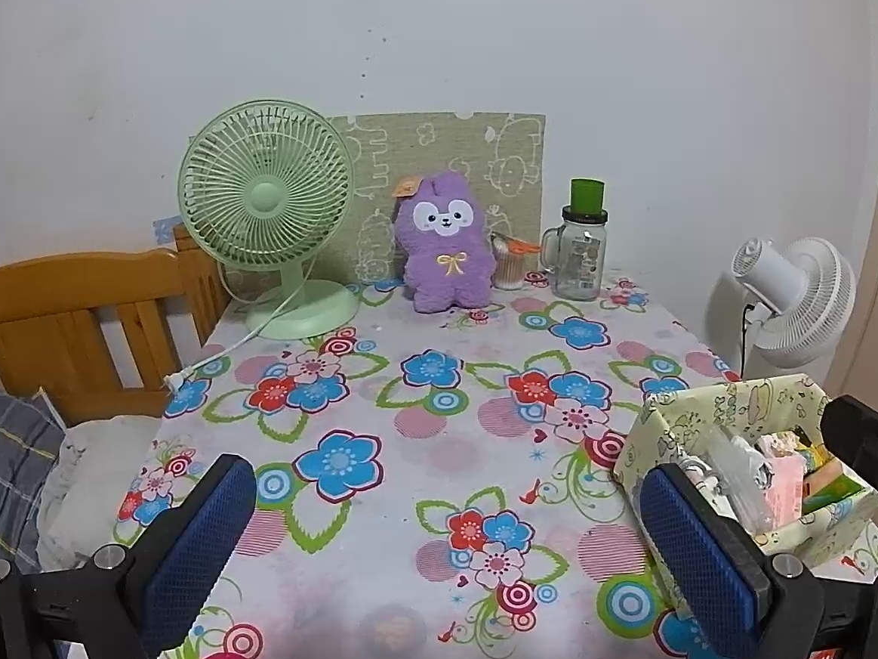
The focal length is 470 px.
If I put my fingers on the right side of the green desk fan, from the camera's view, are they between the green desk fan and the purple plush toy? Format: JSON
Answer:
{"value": "yes"}
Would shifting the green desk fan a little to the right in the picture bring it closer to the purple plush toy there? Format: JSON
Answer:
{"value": "yes"}
